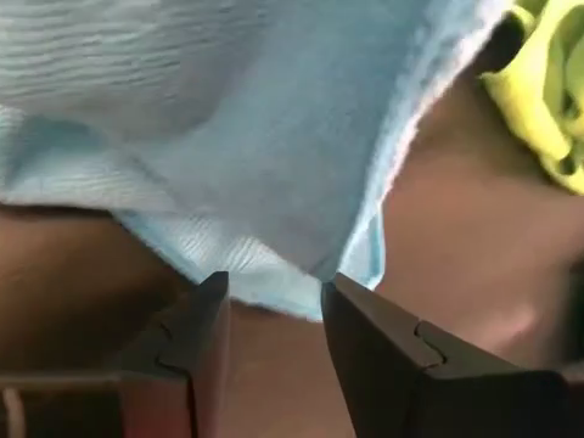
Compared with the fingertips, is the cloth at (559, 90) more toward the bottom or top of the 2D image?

Top

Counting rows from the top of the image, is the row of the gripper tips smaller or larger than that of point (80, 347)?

Smaller

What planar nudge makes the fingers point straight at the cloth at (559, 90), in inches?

7.2 inches to the right; 2.0 inches up

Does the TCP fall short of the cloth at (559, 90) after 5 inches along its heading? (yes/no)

Yes

